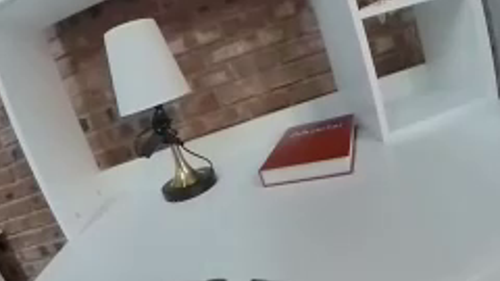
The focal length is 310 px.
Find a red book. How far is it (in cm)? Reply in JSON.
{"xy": [309, 150], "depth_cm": 60.7}
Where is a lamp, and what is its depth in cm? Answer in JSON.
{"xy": [148, 98], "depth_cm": 59.2}
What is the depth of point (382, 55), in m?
0.865
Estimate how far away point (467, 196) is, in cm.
35.1
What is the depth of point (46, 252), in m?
0.987
